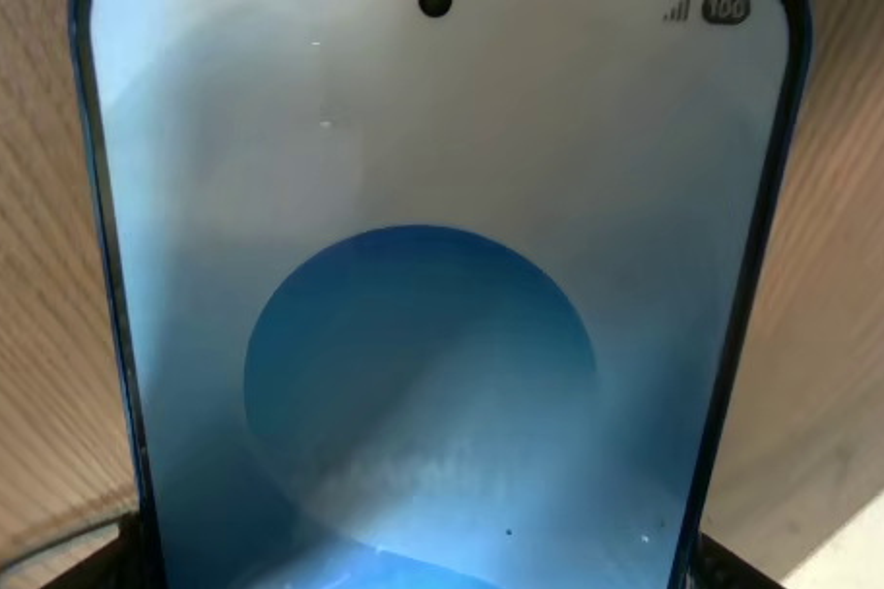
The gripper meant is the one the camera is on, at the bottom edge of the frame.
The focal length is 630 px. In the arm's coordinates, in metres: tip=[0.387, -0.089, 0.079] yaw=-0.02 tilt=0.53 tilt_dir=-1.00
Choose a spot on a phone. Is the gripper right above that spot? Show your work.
Phone: pixel (437, 192)
Spot straight below the gripper: (411, 572)
Error right in the image: about 0.009 m
Error up in the image: about 0.052 m
Image right, in the arm's axes = (cos(yaw), sin(yaw)) = (cos(-0.02), sin(-0.02)) = (1.000, -0.020)
Image up, in the arm's axes = (-sin(yaw), cos(yaw)) = (0.020, 1.000)
Move = error right * image right + error up * image up = 0.009 * (1.000, -0.020) + 0.052 * (0.020, 1.000) = (0.010, 0.052) m
Goal = tip + move = (0.387, -0.089) + (0.010, 0.052) = (0.397, -0.037) m
Length of the move = sqrt(0.010^2 + 0.052^2) = 0.053 m
Lined up (within 0.02 m)? 0.053 >= 0.02, so no
